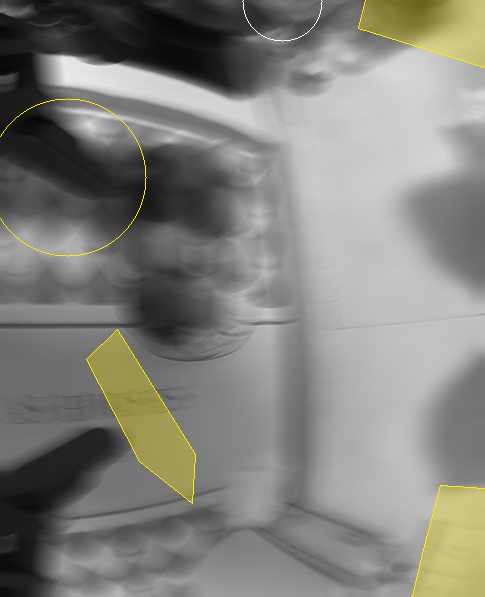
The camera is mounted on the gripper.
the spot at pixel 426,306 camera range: 31.1 centimeters
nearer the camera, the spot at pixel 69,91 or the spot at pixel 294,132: The spot at pixel 69,91
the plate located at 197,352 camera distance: 32.5 centimeters
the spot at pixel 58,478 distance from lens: 6.3 centimeters
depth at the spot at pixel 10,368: 22.0 centimeters
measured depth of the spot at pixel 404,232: 33.5 centimeters
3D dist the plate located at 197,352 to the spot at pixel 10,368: 20.6 centimeters
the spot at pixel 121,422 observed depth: 28.3 centimeters
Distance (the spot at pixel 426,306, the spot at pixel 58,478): 37.7 centimeters
